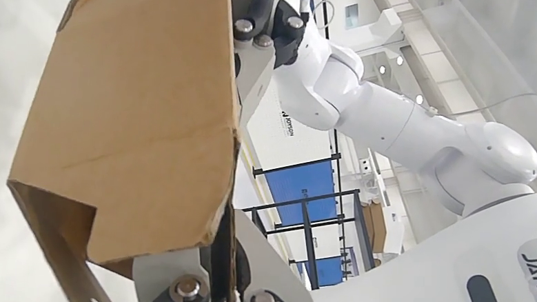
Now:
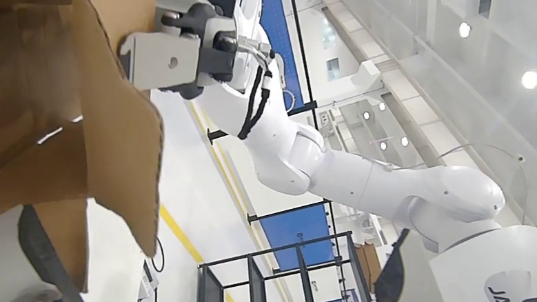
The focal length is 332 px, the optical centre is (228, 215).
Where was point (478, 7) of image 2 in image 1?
out of view
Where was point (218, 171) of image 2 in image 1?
hidden
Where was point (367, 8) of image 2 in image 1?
out of view
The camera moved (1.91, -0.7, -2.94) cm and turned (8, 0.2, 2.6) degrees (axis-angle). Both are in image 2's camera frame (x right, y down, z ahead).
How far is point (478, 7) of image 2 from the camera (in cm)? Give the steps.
Match in image 1: out of view, so can't triangulate
Estimated depth ≈ 389.5 cm
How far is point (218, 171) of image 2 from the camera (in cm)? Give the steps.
Match in image 1: hidden, so can't triangulate
Estimated depth ≈ 360.0 cm
